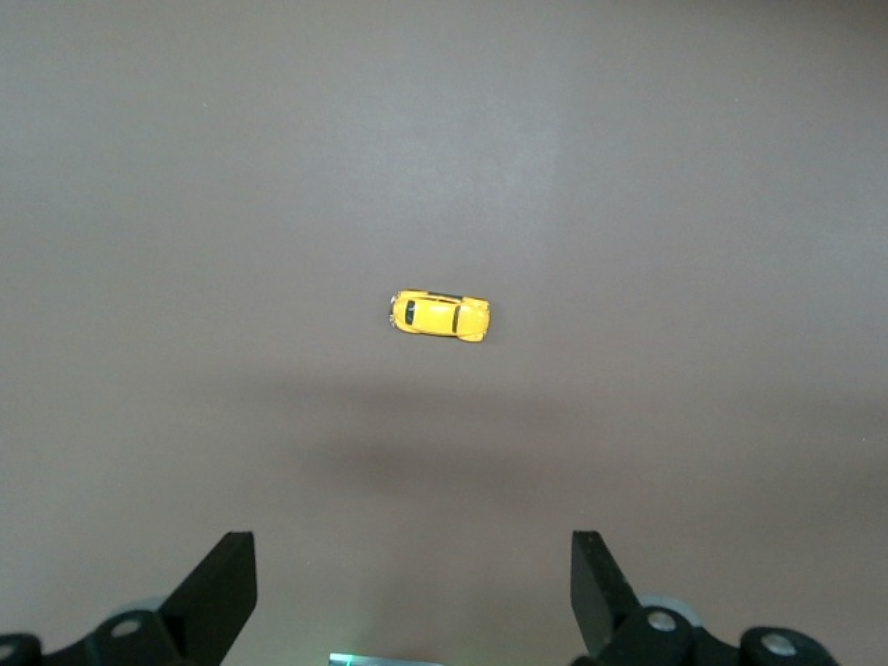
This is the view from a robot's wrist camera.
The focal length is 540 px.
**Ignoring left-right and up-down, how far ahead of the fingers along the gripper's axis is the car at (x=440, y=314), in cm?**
41.5 centimeters.

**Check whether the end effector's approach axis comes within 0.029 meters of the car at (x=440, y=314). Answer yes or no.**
No.

